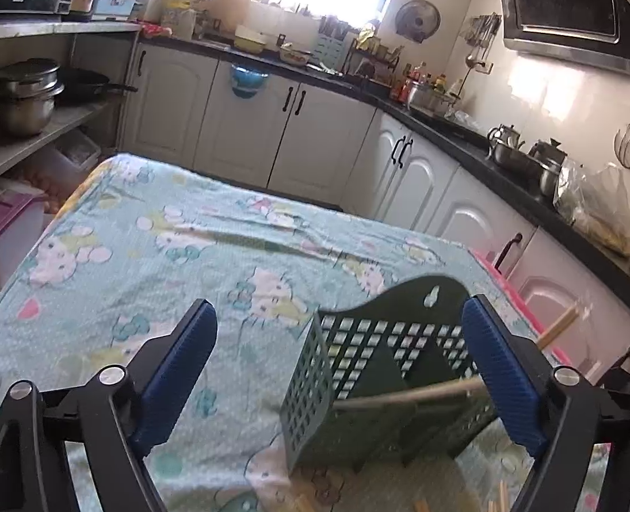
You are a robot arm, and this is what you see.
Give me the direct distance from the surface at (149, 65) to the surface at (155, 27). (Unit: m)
0.192
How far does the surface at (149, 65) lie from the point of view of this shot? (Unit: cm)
138.2
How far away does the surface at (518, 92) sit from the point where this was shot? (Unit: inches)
55.7
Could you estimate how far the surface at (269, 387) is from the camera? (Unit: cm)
31.6
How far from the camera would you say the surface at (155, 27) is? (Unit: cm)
128.9
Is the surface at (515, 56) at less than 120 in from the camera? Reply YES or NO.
YES
